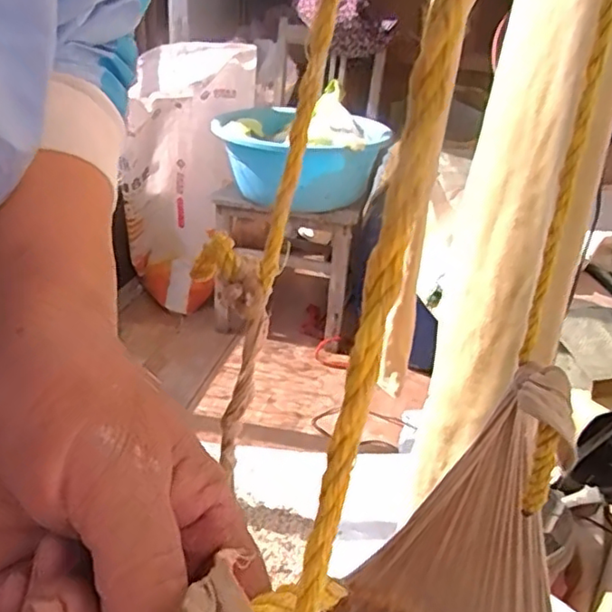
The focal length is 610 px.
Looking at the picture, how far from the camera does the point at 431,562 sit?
37.0 centimetres

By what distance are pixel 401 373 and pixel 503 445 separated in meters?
0.595

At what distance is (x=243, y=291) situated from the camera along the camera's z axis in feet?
0.649

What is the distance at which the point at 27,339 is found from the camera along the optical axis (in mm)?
173

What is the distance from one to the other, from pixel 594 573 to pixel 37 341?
1.171m

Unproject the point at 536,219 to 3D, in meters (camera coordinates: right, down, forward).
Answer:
(0.133, -0.050, 0.353)

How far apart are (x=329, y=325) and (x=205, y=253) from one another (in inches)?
63.63

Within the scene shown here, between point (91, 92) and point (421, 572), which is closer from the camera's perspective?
point (91, 92)

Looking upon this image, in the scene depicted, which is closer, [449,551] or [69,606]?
[69,606]

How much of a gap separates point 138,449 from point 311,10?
1.902 metres

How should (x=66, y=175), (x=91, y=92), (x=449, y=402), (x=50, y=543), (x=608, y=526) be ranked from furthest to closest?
(x=608, y=526)
(x=449, y=402)
(x=91, y=92)
(x=66, y=175)
(x=50, y=543)

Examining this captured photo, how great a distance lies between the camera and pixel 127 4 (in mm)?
279

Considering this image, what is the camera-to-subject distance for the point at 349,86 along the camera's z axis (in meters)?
2.004

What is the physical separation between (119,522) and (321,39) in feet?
0.425

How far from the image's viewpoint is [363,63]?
6.270 ft

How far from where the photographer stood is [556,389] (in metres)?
0.231

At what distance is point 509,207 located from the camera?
36.1 centimetres

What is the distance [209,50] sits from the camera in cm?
172.6

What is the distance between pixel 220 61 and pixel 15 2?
5.477 feet

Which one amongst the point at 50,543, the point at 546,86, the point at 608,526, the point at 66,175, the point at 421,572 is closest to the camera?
the point at 50,543

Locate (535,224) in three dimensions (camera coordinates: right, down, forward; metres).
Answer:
(0.134, -0.047, 0.355)

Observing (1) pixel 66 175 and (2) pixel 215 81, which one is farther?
(2) pixel 215 81

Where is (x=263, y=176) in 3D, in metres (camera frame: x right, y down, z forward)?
(-0.109, -0.333, 1.572)
